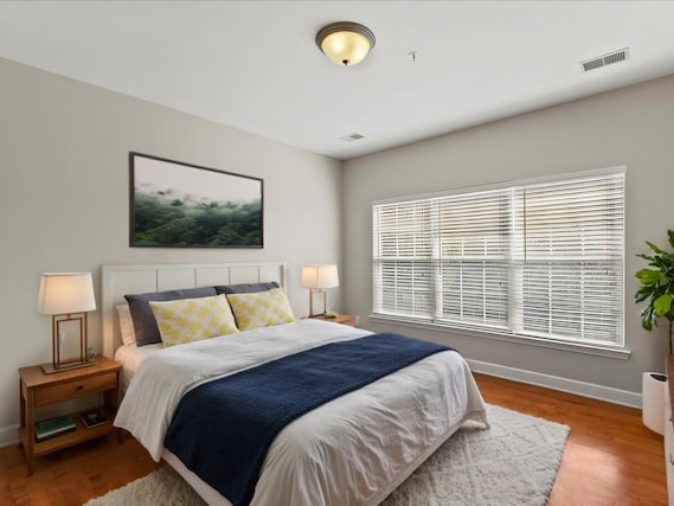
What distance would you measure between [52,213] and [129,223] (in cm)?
52

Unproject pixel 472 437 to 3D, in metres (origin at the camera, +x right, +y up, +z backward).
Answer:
(0.95, -1.30, -2.44)

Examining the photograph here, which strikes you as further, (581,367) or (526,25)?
(581,367)

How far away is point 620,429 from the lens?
2.52 metres

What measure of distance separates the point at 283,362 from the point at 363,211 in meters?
2.97

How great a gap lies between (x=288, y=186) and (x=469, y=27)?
8.92 ft

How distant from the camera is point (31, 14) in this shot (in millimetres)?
2108

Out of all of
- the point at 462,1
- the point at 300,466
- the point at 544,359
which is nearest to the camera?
the point at 300,466

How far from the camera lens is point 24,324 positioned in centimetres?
263

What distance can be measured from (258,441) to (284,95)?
2643 mm

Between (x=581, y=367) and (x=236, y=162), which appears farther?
(x=236, y=162)

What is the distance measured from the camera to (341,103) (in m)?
3.19

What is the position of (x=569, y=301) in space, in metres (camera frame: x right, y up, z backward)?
(2.15, -0.45, -3.17)

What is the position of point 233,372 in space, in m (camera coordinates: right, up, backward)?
(-0.61, -0.71, -2.13)

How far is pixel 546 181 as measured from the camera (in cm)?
326

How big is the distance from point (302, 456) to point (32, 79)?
317 cm

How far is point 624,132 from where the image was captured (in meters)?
2.85

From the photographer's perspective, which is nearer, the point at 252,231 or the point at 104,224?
the point at 104,224

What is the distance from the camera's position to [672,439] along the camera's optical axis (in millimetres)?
1387

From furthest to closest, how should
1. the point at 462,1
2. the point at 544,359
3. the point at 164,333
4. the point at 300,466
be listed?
1. the point at 544,359
2. the point at 164,333
3. the point at 462,1
4. the point at 300,466

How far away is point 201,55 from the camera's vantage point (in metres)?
2.47

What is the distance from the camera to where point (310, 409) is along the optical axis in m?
1.63

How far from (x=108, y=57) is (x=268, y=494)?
113 inches
